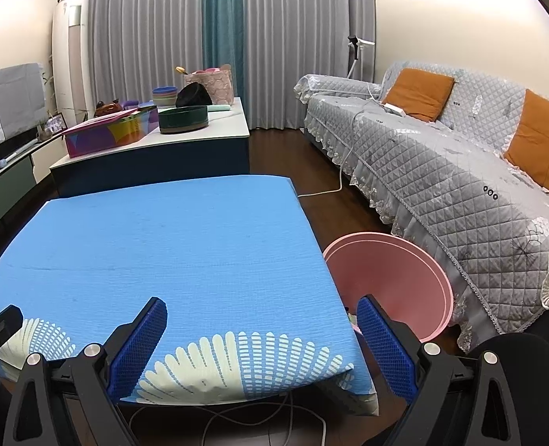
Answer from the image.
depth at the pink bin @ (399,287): 0.450 m.
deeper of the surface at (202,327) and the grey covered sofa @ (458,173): The grey covered sofa @ (458,173).
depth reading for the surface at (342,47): 1.908 m.
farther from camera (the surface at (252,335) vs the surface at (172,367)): The surface at (252,335).
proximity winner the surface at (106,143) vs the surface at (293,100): The surface at (106,143).
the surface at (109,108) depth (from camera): 0.554 m.
